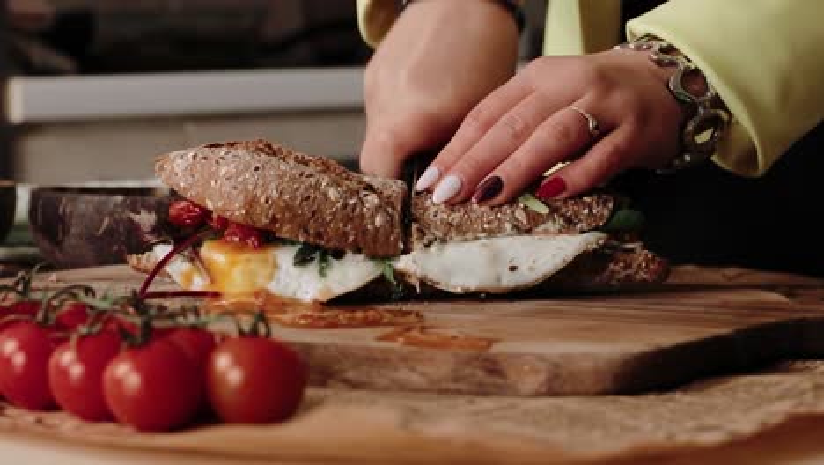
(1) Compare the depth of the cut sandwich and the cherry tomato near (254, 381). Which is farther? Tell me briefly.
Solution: It would be the cut sandwich.
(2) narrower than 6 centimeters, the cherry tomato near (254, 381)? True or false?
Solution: true
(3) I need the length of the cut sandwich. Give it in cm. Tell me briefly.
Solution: Roughly 26 centimeters at its longest.
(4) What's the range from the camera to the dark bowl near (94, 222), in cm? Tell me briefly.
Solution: Approximately 132 centimeters.
